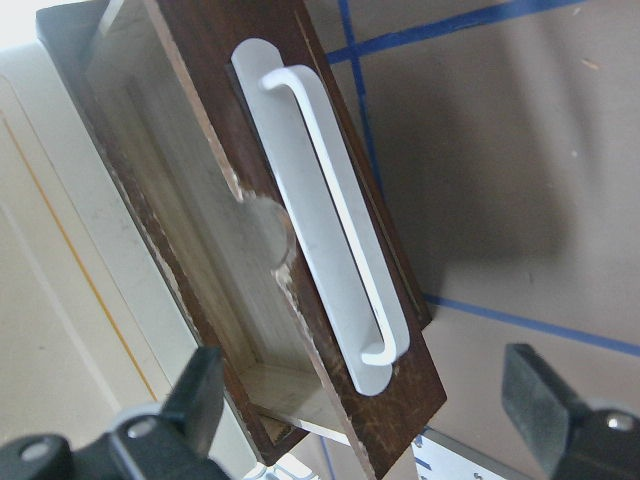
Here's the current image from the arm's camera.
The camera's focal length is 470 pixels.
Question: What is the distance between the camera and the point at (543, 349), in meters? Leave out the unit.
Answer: 0.358

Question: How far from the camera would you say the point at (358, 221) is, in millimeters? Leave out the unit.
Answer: 223

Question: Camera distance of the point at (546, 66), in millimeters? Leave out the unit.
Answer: 265

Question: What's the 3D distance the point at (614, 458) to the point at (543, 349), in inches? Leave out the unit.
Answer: 11.7

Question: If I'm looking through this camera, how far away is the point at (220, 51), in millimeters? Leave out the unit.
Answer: 217

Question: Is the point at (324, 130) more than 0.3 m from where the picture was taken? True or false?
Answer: False.

